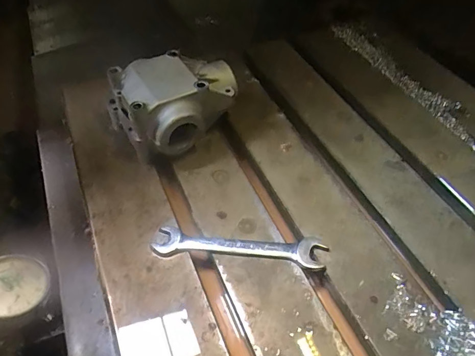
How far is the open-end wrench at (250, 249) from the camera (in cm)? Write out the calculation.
Edges: (157, 237), (329, 251)
True size across the line of sight ≈ 18.2 cm
Size in pixels = √((329 − 157)² + (251 − 237)²) = 173 px
Focal length ≈ 370 px
Depth = focal length × true size ÷ size in pixels = 370 × 18.2 ÷ 173 = 38.9 cm
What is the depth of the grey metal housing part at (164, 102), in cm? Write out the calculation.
Edges: (108, 102), (233, 102)
True size across the line of sight ≈ 16.4 cm
Size in pixels = 233 − 108 = 125 px
Depth = focal length × true size ÷ size in pixels = 370 × 16.4 ÷ 125 = 48.5 cm
